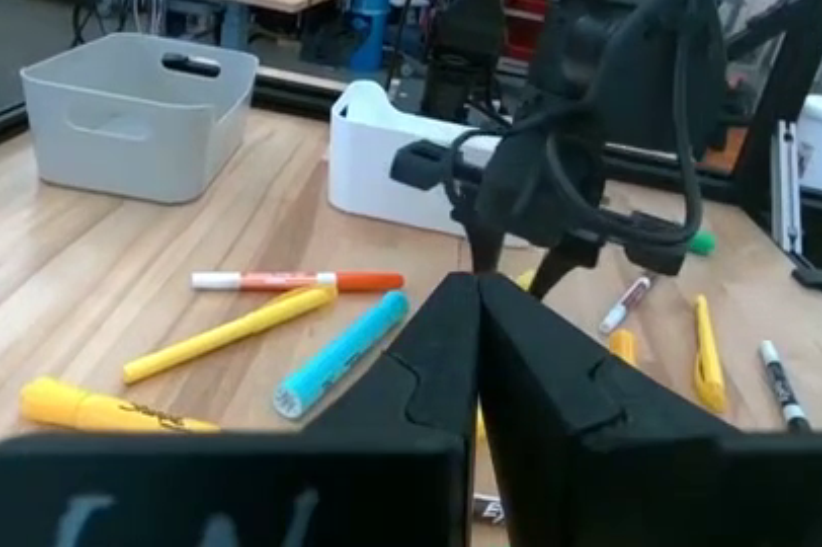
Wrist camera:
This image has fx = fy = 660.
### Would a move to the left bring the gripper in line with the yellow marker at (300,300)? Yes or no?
yes

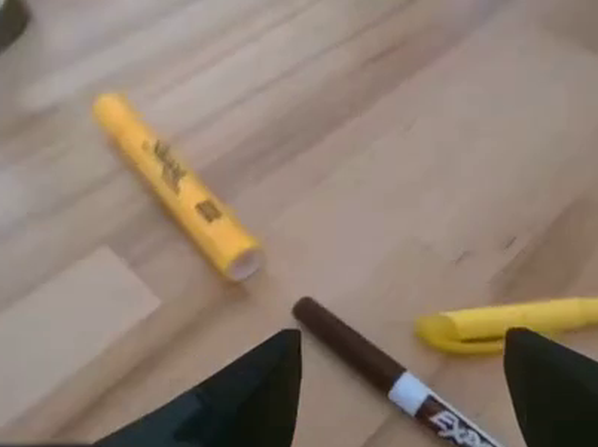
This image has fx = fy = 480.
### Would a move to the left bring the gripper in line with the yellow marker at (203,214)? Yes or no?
yes

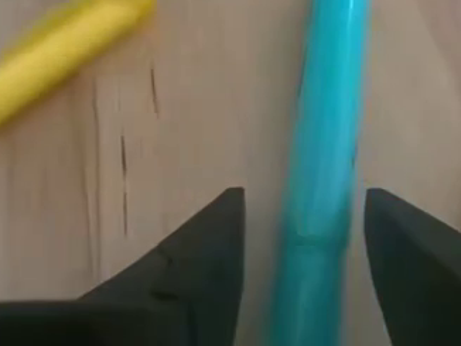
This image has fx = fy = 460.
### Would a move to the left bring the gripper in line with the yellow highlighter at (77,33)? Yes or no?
yes

